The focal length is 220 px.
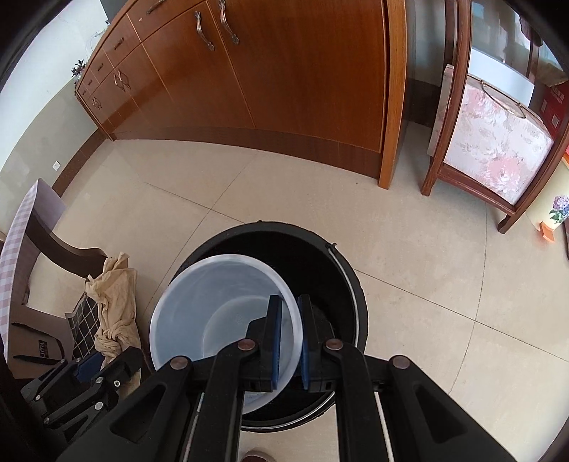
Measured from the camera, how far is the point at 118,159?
1.11 meters

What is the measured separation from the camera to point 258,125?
59.4 centimetres

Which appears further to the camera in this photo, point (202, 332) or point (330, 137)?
point (330, 137)

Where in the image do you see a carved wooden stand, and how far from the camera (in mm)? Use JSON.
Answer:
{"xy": [450, 129], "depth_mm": 308}

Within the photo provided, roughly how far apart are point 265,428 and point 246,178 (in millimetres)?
643

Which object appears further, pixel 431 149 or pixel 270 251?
pixel 431 149

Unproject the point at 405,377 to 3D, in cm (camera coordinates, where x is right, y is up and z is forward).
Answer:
(3.9, -4.4, 5.5)

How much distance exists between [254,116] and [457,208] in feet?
2.10

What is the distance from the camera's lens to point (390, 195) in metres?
0.52

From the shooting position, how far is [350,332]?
0.654 ft

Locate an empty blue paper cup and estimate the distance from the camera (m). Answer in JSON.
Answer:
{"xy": [213, 313], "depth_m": 0.135}

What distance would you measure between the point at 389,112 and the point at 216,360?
472mm

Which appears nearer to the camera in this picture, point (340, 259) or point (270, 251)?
point (340, 259)

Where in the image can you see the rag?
(115, 302)

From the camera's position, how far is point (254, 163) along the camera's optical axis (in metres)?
0.68

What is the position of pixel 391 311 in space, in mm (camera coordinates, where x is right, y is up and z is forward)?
(215, -138, 400)

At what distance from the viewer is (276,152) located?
681mm

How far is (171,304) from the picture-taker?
111 millimetres

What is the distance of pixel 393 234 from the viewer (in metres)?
0.47

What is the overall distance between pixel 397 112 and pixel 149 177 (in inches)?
39.03
